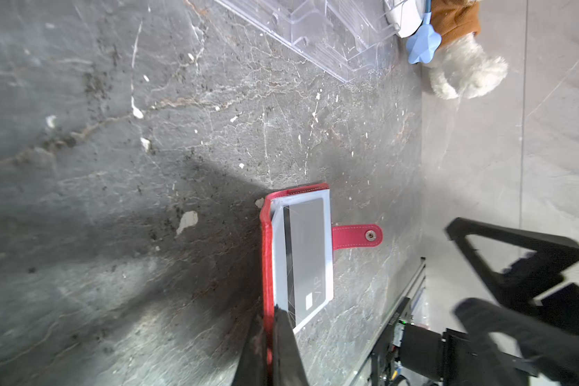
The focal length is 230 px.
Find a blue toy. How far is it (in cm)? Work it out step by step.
Location: (422, 44)
Endpoints: (417, 30), (441, 41)
Apparent size = √((441 − 417)² + (41 − 30)²) = 26 px
Real size ≈ 4.0 cm
Distance = focal length × real size / apparent size = 230 × 4.0 / 26 = 35.4 cm
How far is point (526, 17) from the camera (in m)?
0.484
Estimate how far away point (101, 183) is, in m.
0.091
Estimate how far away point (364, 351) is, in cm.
30.6
